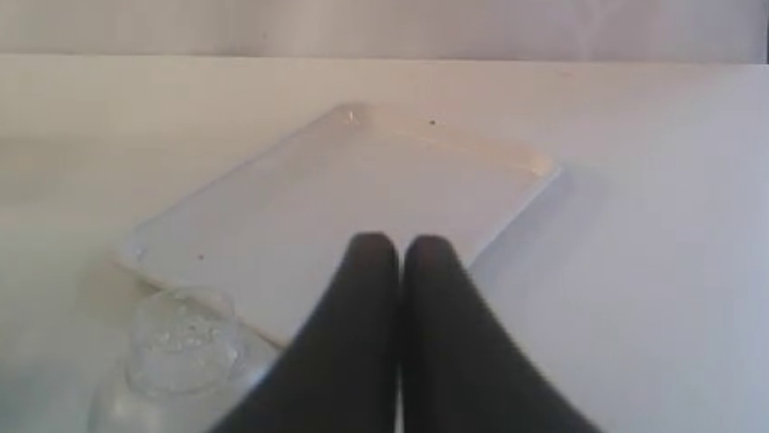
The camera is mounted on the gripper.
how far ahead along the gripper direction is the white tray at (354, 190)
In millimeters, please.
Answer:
396 mm.
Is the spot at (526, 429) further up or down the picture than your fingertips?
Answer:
Down.
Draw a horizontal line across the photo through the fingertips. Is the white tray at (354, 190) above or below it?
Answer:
Above.
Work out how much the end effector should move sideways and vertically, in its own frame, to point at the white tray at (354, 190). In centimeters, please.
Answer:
1.8 cm left and 18.0 cm down.
